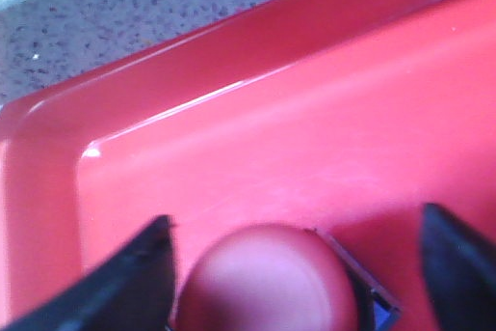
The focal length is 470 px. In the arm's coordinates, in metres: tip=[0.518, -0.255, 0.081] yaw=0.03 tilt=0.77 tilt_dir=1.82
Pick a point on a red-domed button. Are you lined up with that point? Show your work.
Red-domed button: pixel (266, 297)
Where the gripper would land if lowered straight down: (304, 246)
Offset right in the picture ≈ -0.003 m
Offset up in the picture ≈ -0.012 m
Picture right, in the arm's axes = (cos(yaw), sin(yaw)) = (cos(0.03), sin(0.03)) = (1.000, 0.030)
Picture up, in the arm's axes = (-sin(yaw), cos(yaw)) = (-0.030, 1.000)
Move = offset right × picture right + offset up × picture up = -0.003 × (1.000, 0.030) + (-0.012) × (-0.030, 1.000) = (-0.003, -0.012) m
Target = tip + move = (0.518, -0.255) + (-0.003, -0.012) = (0.515, -0.267) m
Distance to move = √((-0.003)² + (-0.012)²) = 0.012 m
Lined up (within 0.02 m)? 0.012 < 0.02, so yes
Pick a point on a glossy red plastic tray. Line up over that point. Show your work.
Glossy red plastic tray: pixel (325, 89)
Where the gripper would land if lowered straight down: (304, 246)
Offset right in the picture ≈ -0.001 m
Offset up in the picture ≈ 0.067 m
Picture right, in the arm's axes = (cos(yaw), sin(yaw)) = (cos(0.03), sin(0.03)) = (1.000, 0.030)
Picture up, in the arm's axes = (-sin(yaw), cos(yaw)) = (-0.030, 1.000)
Move = offset right × picture right + offset up × picture up = -0.001 × (1.000, 0.030) + 0.067 × (-0.030, 1.000) = (-0.003, 0.067) m
Target = tip + move = (0.518, -0.255) + (-0.003, 0.067) = (0.515, -0.188) m
Distance to move = √((-0.003)² + 0.067²) = 0.067 m
Lined up before the move (within 0.02 m)? 0.067 ≥ 0.02, so no
